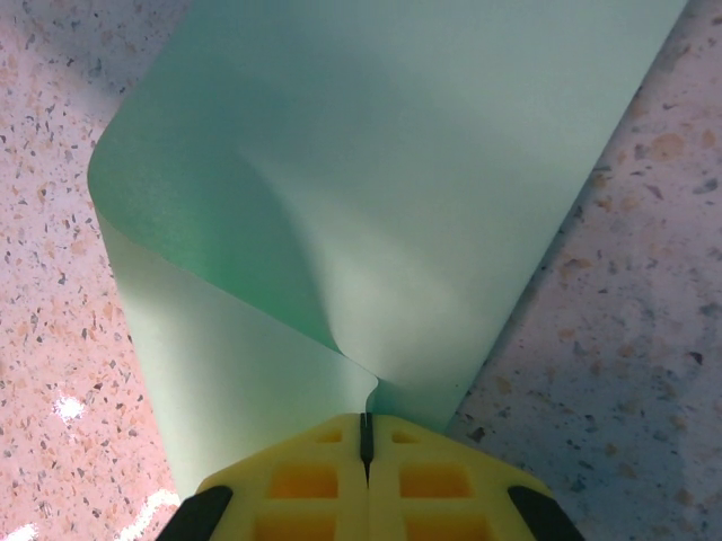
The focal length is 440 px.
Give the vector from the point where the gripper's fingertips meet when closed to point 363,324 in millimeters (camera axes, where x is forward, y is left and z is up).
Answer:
(0, 1, 24)

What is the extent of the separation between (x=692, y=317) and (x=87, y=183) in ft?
0.46

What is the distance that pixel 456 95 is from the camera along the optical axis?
83 millimetres

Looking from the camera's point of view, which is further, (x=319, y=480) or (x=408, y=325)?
(x=408, y=325)

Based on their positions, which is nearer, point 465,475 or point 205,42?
point 465,475

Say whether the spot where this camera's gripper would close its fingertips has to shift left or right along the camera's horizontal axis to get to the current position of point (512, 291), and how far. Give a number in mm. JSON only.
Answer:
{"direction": "right", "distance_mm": 27}

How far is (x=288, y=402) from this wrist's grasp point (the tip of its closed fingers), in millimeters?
21

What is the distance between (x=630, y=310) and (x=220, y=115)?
0.308 feet

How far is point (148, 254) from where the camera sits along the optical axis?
0.11 meters

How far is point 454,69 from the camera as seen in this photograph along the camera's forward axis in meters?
0.08

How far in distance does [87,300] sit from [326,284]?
0.07 m

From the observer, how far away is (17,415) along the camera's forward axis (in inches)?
5.39

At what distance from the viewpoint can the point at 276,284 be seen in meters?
0.10

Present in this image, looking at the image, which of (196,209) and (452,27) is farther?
(196,209)

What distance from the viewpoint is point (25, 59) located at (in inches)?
4.95

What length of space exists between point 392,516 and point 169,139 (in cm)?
9.7

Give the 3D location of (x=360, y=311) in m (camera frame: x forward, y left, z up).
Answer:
(0.093, 0.000, -0.008)

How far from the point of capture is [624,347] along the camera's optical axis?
0.255 feet

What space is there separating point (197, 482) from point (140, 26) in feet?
0.39

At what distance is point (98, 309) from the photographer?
12.2 centimetres

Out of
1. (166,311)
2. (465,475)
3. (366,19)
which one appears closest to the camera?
(465,475)

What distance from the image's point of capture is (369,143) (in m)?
0.09

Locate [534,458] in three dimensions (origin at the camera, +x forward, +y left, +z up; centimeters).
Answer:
(8.4, -3.3, -3.5)

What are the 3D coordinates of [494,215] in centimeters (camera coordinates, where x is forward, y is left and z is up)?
(8.3, -2.5, 1.1)

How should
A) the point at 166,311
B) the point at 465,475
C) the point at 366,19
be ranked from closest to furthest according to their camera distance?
the point at 465,475 → the point at 366,19 → the point at 166,311

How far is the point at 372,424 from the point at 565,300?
43 mm

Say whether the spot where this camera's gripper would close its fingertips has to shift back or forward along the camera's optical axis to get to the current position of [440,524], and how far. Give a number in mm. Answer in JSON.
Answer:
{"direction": "back", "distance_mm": 36}
